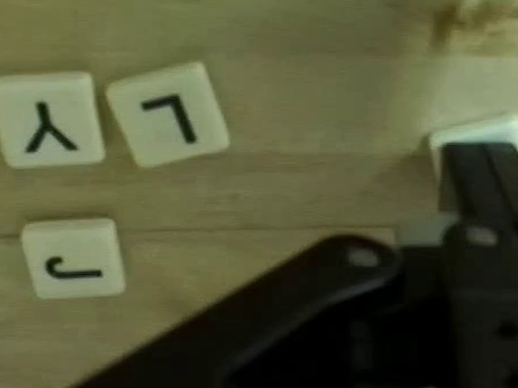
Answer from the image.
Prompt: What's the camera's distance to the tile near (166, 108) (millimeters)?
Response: Its depth is about 159 millimeters.

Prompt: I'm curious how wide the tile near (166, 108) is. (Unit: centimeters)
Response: I'd say 2 centimeters.

